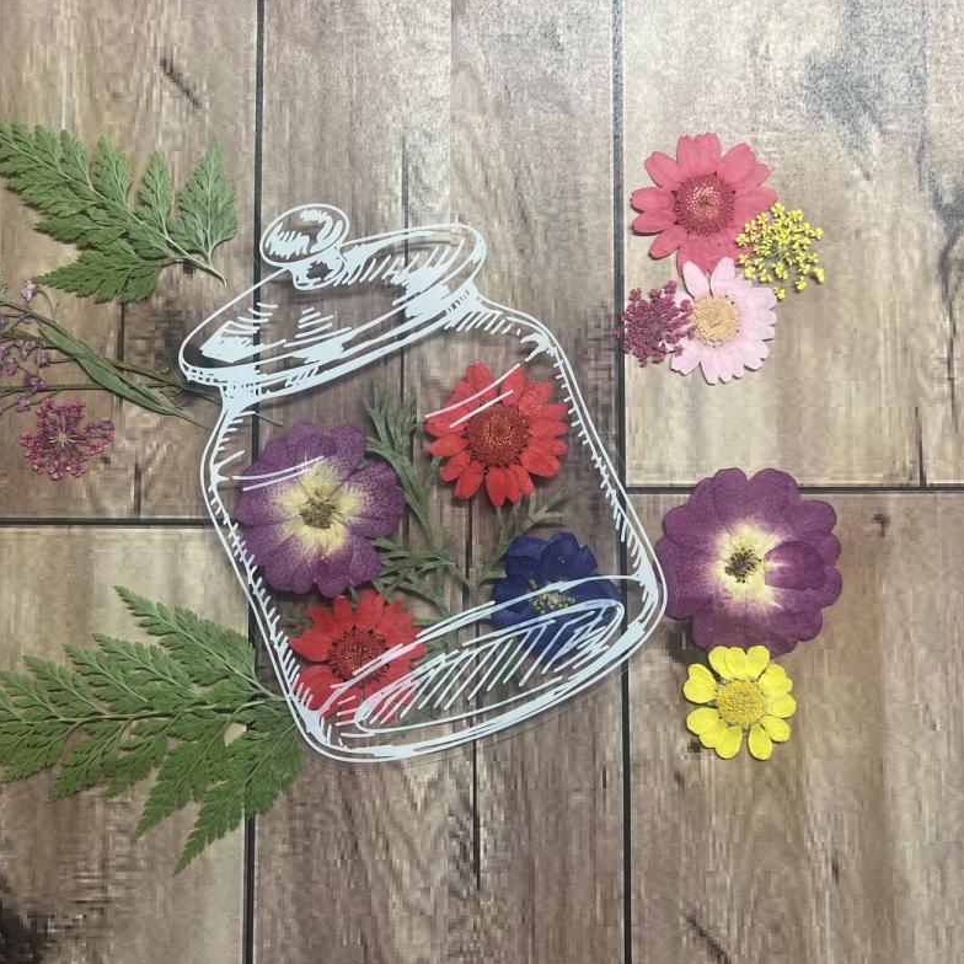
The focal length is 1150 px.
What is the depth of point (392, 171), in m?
0.179
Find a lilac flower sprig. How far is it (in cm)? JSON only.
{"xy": [25, 363], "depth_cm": 17.8}
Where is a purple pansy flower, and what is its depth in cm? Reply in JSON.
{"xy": [750, 562], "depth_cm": 17.3}
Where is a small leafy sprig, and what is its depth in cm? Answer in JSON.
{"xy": [117, 726], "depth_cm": 17.5}
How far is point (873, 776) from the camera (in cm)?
17.6
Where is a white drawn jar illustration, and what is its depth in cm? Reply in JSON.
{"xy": [418, 355], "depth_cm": 17.7}
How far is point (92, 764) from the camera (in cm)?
17.4
